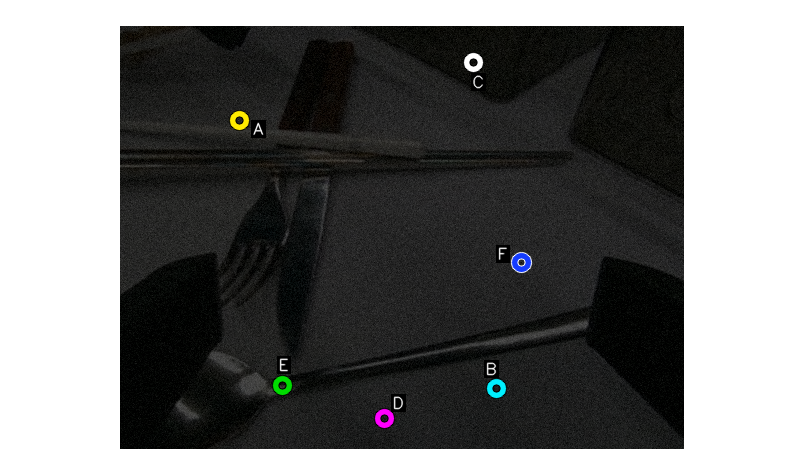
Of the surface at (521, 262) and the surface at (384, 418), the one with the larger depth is the surface at (521, 262).
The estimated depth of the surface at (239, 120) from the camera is 215 mm.
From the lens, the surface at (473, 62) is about 219 mm away.
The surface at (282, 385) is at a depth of 127 mm.
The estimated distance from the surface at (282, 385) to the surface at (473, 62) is 192 mm.
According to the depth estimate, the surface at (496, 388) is 130 mm from the camera.
